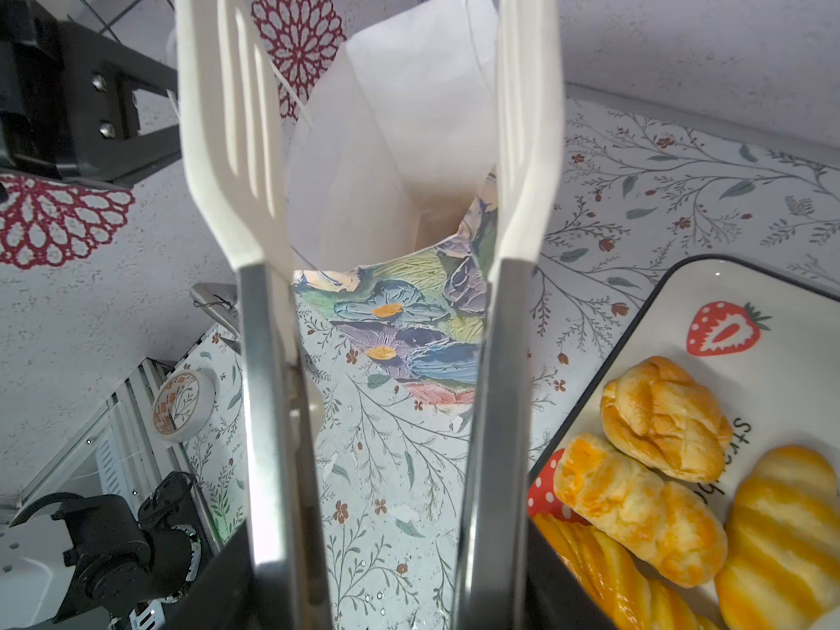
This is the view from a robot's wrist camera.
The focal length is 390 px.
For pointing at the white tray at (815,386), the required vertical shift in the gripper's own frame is down.
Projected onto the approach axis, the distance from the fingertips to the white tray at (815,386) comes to 177mm.
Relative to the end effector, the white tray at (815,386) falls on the right.
